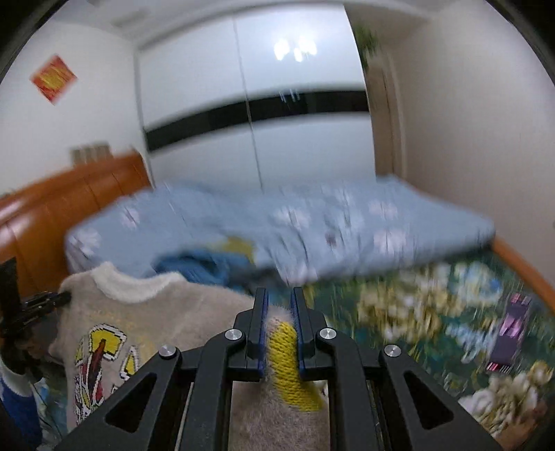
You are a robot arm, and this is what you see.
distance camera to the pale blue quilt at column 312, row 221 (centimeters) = 92.0
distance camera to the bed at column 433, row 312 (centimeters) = 39.2
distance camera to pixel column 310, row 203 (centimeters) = 115.9
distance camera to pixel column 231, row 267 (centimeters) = 64.1
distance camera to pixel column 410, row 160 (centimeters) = 254.1
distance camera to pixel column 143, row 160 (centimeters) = 166.5
